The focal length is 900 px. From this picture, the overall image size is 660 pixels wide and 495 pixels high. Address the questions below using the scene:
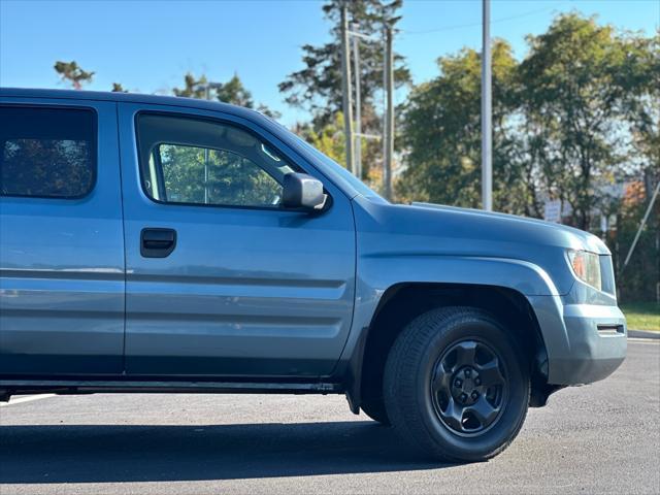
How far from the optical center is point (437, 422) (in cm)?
495

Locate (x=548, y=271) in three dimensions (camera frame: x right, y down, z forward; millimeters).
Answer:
(1216, 135, 5035)

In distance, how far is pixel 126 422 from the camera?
21.6 feet

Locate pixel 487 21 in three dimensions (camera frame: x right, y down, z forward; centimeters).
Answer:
(355, -510, 2036)

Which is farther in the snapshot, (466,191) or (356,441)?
(466,191)

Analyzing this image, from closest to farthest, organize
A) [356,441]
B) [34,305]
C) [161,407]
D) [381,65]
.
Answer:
[34,305] → [356,441] → [161,407] → [381,65]

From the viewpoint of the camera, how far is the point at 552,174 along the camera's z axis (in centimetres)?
2650

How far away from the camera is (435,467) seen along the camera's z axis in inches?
197

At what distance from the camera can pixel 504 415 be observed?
5.09m

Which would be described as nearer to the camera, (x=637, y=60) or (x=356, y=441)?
(x=356, y=441)

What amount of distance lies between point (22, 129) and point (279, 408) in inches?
128

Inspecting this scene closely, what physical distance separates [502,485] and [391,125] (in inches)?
979

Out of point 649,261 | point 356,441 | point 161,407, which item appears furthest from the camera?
point 649,261

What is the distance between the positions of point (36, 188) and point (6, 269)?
496mm

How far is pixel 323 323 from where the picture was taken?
485 cm

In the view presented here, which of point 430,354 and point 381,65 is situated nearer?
point 430,354

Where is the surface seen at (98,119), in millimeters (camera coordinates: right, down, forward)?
(-1283, -711, 5004)

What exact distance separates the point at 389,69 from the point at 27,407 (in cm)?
2369

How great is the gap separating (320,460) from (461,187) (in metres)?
22.9

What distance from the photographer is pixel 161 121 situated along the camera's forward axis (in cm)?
507

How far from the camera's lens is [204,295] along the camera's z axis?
473cm

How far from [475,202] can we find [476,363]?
2278 cm

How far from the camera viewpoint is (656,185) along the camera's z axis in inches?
979
